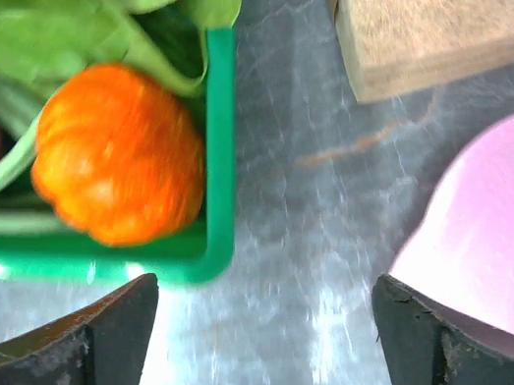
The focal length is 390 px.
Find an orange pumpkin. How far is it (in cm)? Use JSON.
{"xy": [118, 169], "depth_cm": 15.5}
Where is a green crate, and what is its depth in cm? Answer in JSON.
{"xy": [193, 255], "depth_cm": 18.3}
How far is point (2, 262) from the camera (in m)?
0.178
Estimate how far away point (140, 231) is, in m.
0.168
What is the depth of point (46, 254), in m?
0.179
